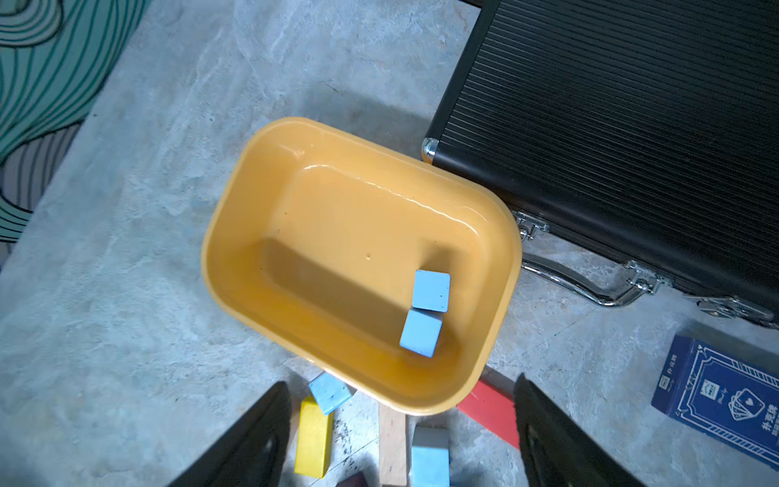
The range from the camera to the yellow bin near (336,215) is 282 mm.
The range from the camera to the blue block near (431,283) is 230 mm.
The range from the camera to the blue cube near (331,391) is 238 mm.
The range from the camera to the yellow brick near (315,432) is 251 mm.
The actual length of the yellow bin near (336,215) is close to 244 mm.
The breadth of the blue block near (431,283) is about 29 mm.
